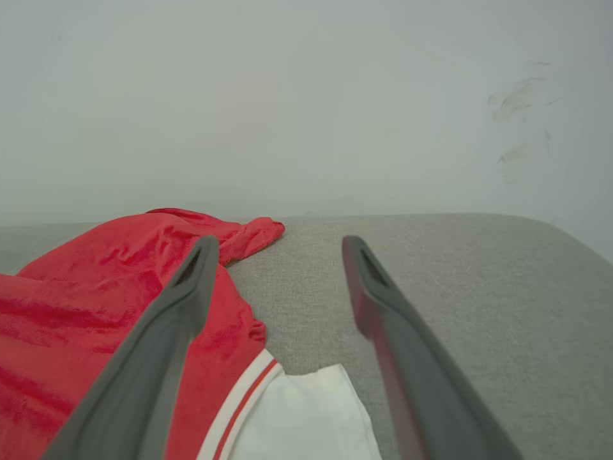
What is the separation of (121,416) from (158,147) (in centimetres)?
57.1

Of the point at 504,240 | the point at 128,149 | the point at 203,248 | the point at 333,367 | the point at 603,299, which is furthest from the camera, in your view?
the point at 128,149

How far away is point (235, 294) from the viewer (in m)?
0.254

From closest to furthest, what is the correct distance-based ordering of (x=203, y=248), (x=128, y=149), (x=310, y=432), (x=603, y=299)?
(x=203, y=248)
(x=310, y=432)
(x=603, y=299)
(x=128, y=149)

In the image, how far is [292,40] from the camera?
18.21 inches

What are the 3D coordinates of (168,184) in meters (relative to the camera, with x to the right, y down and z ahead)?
(-0.267, -0.089, 0.574)

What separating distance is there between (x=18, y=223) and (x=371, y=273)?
0.843 m

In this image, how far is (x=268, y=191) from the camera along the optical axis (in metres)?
0.586

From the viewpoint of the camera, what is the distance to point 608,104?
0.521 metres

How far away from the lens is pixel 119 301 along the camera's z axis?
25.2cm

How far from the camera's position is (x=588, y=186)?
0.592m

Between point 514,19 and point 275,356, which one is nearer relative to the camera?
point 275,356

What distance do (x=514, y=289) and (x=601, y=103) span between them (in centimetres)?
44.4

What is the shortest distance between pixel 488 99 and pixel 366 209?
0.261m

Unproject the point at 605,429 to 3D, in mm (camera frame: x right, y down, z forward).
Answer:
(180, 120, 192)

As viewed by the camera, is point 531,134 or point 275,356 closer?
point 275,356

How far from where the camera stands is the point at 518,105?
0.519 meters

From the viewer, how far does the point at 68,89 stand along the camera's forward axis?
0.483 m

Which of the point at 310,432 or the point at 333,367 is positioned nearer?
the point at 310,432

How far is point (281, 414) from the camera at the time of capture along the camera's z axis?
0.192m

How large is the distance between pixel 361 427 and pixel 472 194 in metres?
0.523

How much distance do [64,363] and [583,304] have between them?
41.9 cm

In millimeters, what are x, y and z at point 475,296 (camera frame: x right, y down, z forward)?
(148, 59, 288)
